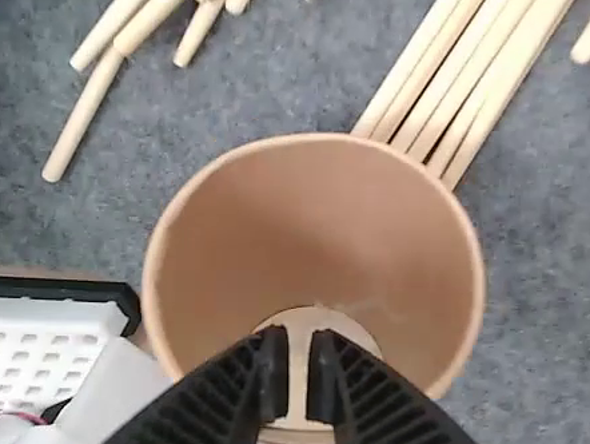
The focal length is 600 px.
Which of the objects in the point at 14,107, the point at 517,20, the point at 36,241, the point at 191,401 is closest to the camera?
the point at 191,401

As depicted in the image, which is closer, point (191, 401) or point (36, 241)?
point (191, 401)

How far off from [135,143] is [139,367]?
80 millimetres

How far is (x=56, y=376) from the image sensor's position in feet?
0.726

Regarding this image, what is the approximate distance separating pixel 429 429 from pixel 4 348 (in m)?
0.172

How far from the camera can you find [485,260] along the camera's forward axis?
207 millimetres

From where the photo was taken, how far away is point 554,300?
0.211m

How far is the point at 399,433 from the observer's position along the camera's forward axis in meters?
0.096

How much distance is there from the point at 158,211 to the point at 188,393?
11.4cm

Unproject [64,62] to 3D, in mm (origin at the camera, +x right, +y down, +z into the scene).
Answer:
(-69, -48, 190)

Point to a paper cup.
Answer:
(313, 229)

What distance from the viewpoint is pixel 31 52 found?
0.190 meters

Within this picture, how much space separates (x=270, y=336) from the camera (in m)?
0.127

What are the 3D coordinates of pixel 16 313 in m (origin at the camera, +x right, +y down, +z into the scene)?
(-0.096, 0.032, 0.216)

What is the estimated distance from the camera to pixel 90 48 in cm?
17.9

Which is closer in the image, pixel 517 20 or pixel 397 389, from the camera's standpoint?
pixel 397 389

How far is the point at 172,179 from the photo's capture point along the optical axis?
0.669 feet

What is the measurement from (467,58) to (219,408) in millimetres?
125
